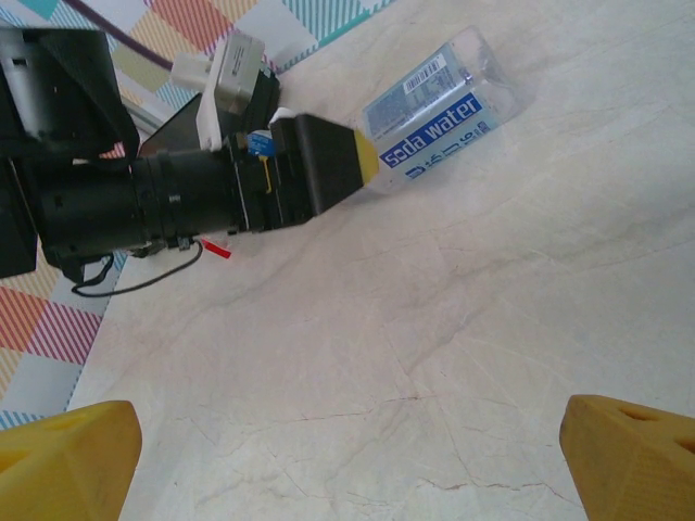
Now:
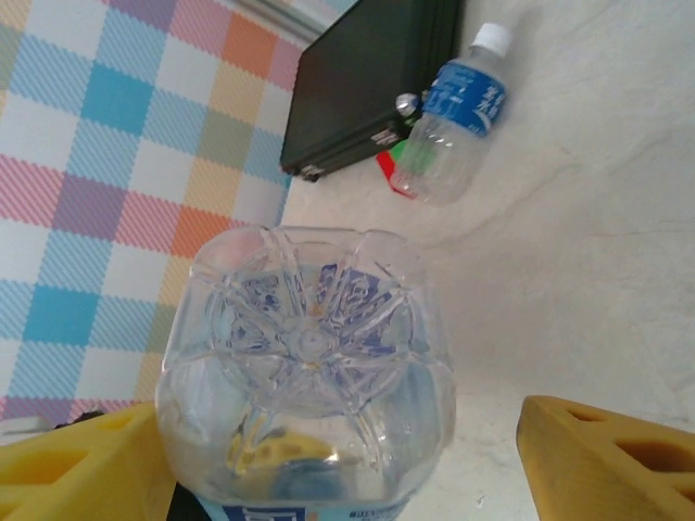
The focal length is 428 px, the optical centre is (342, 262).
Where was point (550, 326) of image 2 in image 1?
[324, 343]
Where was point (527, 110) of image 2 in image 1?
hidden
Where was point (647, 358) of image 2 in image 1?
[391, 350]
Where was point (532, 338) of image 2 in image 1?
[311, 358]
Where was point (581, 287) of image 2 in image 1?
[346, 303]
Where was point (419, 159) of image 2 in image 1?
hidden
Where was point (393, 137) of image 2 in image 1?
hidden
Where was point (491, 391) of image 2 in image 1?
[278, 420]
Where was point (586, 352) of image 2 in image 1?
[350, 358]
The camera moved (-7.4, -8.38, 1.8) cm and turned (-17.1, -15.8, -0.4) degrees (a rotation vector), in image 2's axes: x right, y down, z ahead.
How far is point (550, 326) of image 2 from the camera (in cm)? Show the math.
Match in image 1: (324, 343)
Lens distortion: small
With the camera's turn undone = (324, 343) rotated by (17.1, 15.8, 0.4) degrees = (444, 214)
Parallax in y = 214 - 326 = -112 px
Pixels from centre = 214 - 262 = -48 px
Depth = (focal length * move down - pixels from centre * move ahead) / parallax = (428 * (-8.38) - (-48) * 1.8) / (-112) = (-3586.64 - (-86.4)) / (-112) = -3500.24 / (-112) = 31.3 cm
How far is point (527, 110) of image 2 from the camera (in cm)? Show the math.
Match in image 1: hidden, so can't triangulate
Depth by eye ~ 37.0 cm
